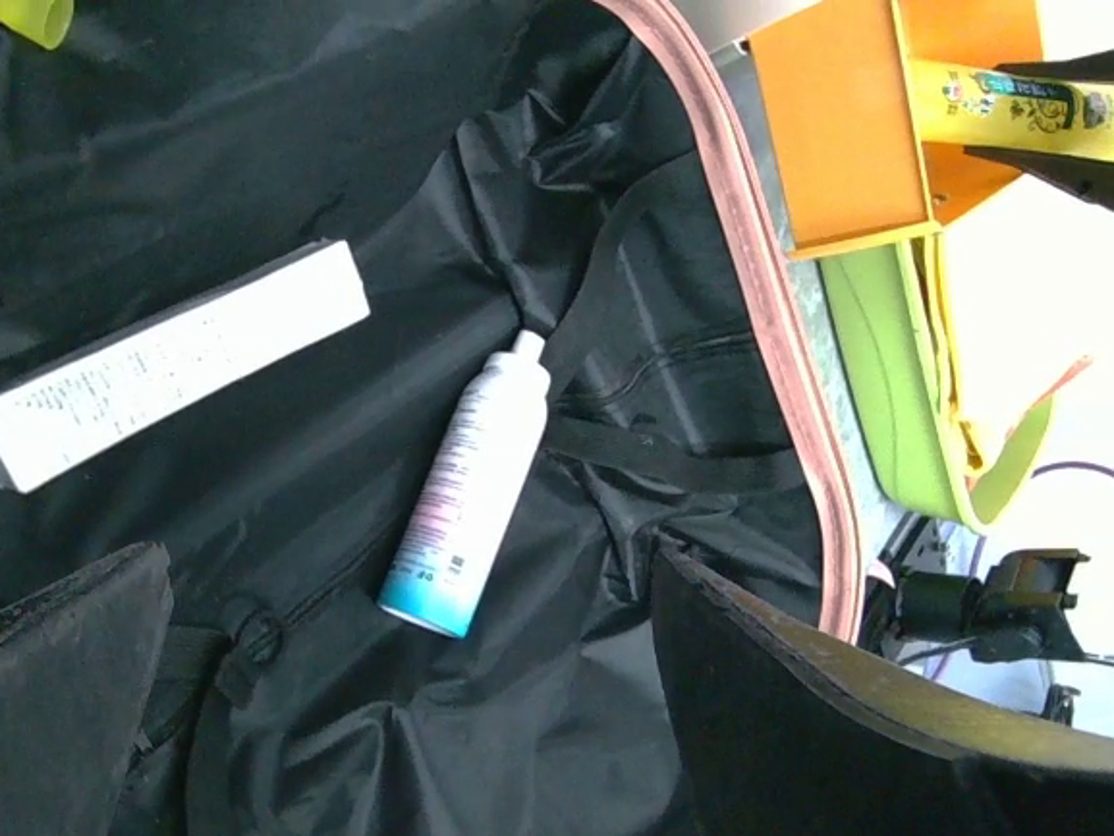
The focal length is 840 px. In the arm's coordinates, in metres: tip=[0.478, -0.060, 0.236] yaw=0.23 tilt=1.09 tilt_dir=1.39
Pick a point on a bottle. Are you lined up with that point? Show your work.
Bottle: pixel (495, 429)
Where the gripper would land if it went straight down: (92, 537)
Error right in the image ≈ 0.176 m
Error up in the image ≈ 0.052 m
Image right, in the arm's axes = (cos(yaw), sin(yaw)) = (cos(0.23), sin(0.23)) = (0.974, 0.228)
Image up, in the arm's axes = (-sin(yaw), cos(yaw)) = (-0.228, 0.974)
Move = error right * image right + error up * image up = 0.176 * (0.974, 0.228) + 0.052 * (-0.228, 0.974) = (0.160, 0.091) m
Goal = tip + move = (0.478, -0.060) + (0.160, 0.091) = (0.638, 0.031) m
Distance to move = sqrt(0.160^2 + 0.091^2) = 0.184 m
Lined up (within 0.02 m)? 0.184 >= 0.02, so no
